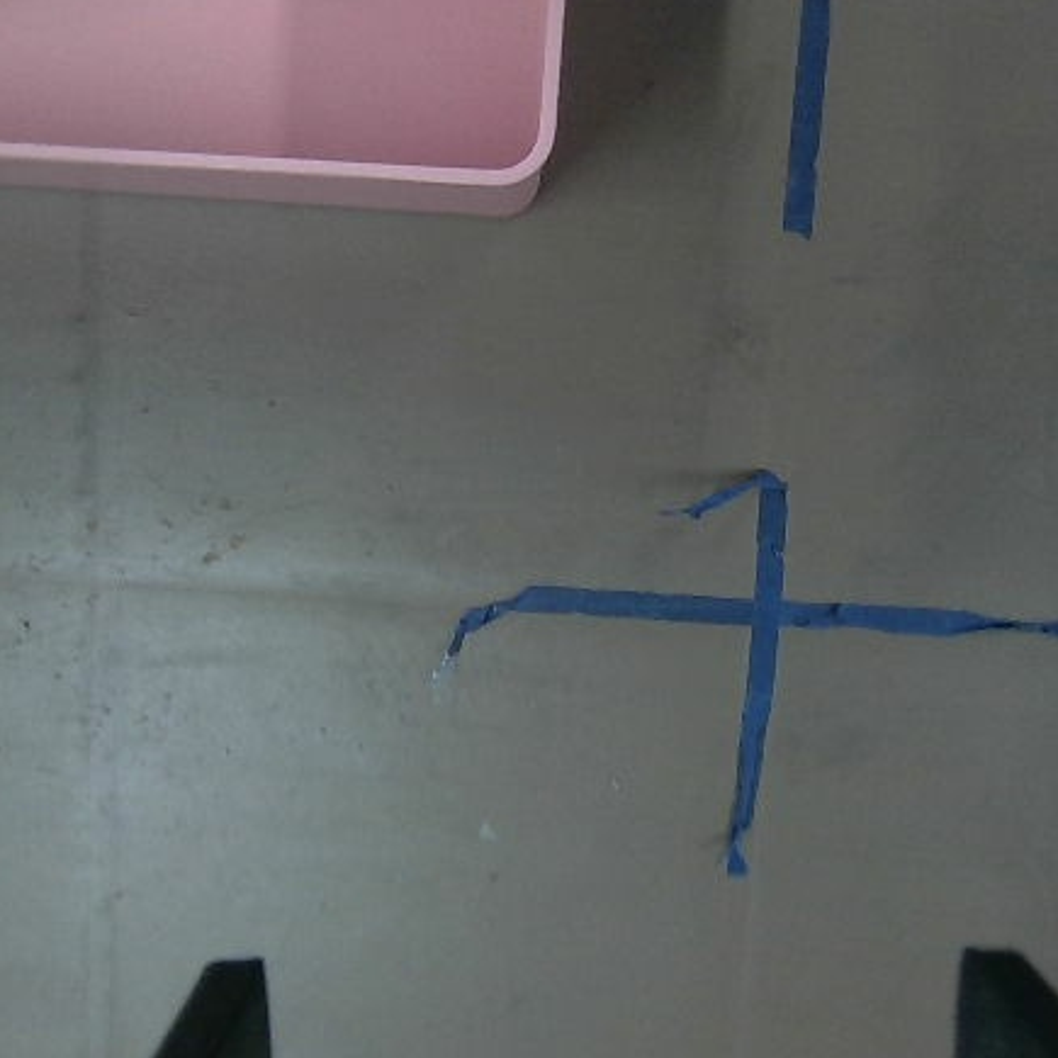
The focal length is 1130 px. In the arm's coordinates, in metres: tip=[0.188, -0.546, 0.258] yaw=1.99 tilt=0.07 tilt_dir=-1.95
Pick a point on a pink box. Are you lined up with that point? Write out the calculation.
Pink box: pixel (407, 98)
Going straight down, the gripper lands at: (594, 684)
Error right in the image: about -0.062 m
Error up in the image: about 0.210 m
Image right, in the arm's axes = (cos(yaw), sin(yaw)) = (cos(1.99), sin(1.99)) = (-0.407, 0.913)
Image up, in the arm's axes = (-sin(yaw), cos(yaw)) = (-0.913, -0.407)
Move = error right * image right + error up * image up = -0.062 * (-0.407, 0.913) + 0.210 * (-0.913, -0.407) = (-0.166, -0.142) m
New position = tip + move = (0.188, -0.546) + (-0.166, -0.142) = (0.022, -0.688) m
Length of the move = sqrt((-0.166)^2 + (-0.142)^2) = 0.218 m
Lined up (within 0.02 m)? 0.218 >= 0.02, so no
